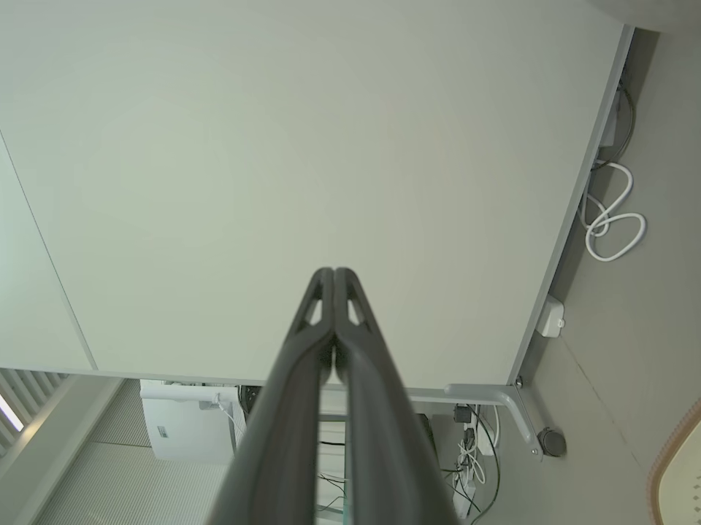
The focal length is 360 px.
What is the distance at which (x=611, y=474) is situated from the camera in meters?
0.698

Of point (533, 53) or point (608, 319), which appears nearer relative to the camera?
point (533, 53)

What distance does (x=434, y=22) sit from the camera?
57.8cm

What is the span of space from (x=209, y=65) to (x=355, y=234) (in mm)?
419

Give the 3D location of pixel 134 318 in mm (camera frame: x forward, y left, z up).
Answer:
(898, 560, -145)

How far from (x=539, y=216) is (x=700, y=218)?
0.851 feet

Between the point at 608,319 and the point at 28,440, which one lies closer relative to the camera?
the point at 608,319

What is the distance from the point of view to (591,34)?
1.919 feet

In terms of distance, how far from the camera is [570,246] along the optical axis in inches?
33.82

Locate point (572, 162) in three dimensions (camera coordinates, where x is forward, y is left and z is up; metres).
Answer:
(0.694, -0.426, 0.192)

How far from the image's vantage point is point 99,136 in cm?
66.5

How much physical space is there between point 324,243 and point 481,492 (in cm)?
120.3

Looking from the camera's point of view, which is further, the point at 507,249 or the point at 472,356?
the point at 472,356

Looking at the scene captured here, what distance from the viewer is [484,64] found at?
1.998 feet

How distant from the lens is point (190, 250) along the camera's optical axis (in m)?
0.796

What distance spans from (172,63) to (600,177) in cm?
86.9

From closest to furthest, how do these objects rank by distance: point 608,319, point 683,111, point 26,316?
point 683,111 → point 608,319 → point 26,316

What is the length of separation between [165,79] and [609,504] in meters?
1.171

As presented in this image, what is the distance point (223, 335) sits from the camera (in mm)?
926

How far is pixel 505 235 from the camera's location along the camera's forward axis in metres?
0.774

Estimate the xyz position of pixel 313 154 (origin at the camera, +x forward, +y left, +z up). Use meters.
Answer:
(0.687, 0.073, 0.209)

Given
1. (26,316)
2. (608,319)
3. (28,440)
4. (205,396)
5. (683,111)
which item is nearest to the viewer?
(683,111)

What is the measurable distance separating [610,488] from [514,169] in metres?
0.659
